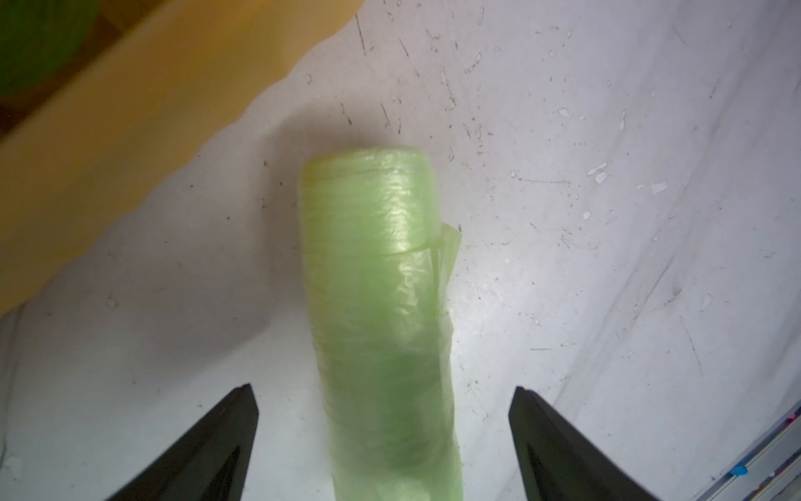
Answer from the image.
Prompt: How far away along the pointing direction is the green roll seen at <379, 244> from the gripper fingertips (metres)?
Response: About 0.012 m.

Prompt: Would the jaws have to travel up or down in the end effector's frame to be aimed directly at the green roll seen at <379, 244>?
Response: Up.

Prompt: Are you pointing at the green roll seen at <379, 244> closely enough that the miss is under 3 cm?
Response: Nope.

